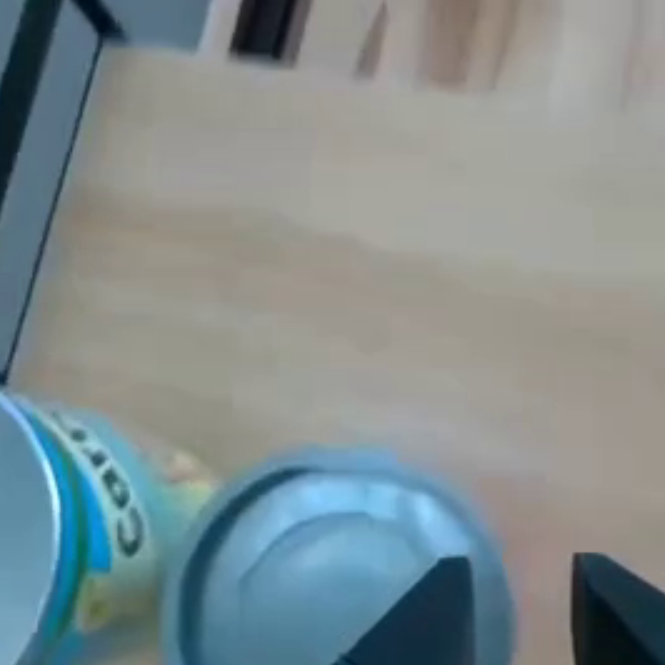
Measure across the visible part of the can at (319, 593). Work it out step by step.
Physical size ≈ 6.4 cm
Endpoints: (163, 604), (507, 580)
Size in pixels = √((507 − 163)² + (604 − 580)²) = 345 px
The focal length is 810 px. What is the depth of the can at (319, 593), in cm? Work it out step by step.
Depth = focal length × physical size / size in pixels = 810 × 6.4 / 345 = 15.0 cm
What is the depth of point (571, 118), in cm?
25.4
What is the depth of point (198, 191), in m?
0.260
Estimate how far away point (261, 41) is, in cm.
41.2
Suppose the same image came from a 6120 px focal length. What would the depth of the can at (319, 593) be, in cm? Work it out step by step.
Depth = focal length × physical size / size in pixels = 6120 × 6.4 / 345 = 113.5 cm
